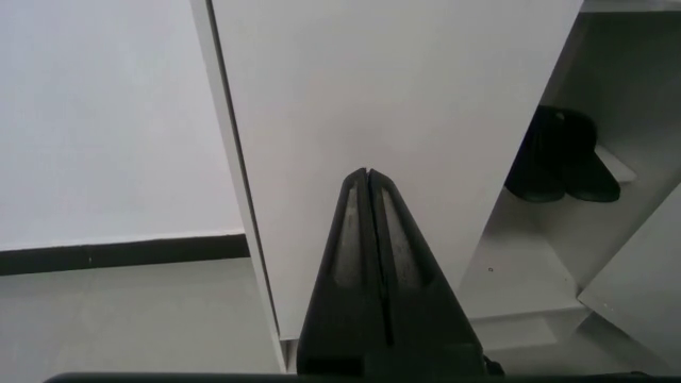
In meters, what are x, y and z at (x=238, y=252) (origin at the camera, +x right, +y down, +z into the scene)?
(-0.207, 0.117, 0.721)

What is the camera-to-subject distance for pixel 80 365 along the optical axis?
572 mm

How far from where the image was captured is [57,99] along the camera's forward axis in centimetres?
48.2

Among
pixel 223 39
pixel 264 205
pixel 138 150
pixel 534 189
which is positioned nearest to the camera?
pixel 223 39

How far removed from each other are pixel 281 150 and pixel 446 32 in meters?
0.130

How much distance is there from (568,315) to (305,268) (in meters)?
0.481

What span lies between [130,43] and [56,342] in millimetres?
531

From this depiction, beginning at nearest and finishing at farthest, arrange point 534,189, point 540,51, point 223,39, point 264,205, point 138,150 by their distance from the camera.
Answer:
1. point 223,39
2. point 540,51
3. point 264,205
4. point 534,189
5. point 138,150

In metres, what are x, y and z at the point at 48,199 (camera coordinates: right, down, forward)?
(-0.497, 0.006, 0.592)

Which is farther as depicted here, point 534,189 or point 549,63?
point 534,189

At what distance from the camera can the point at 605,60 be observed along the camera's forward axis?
0.469 m

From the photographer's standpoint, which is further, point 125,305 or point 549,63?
point 125,305

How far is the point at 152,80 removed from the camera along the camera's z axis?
1.565 feet

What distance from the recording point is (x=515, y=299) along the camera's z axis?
1.751 feet

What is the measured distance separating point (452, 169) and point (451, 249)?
4.45 inches

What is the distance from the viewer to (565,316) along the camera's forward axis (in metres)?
0.578

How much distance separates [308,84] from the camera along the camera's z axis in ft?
0.699

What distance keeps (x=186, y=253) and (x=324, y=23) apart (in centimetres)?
63.3

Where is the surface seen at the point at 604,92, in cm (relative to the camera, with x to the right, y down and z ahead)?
(36.3, -14.2, 47.3)

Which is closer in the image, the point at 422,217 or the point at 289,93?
the point at 289,93

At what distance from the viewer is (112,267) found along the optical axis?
0.710m

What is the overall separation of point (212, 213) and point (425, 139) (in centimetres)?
49.8

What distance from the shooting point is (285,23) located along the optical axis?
0.620ft
